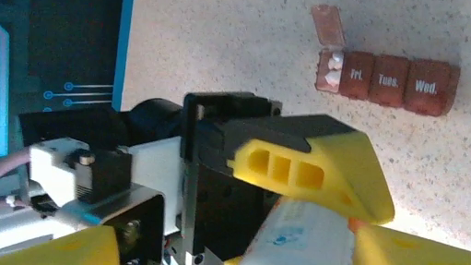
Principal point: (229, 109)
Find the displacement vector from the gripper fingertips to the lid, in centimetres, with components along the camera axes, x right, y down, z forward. (8.2, -10.6, 21.3)
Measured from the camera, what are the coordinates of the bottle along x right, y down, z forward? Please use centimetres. (1.8, 4.4, 10.3)
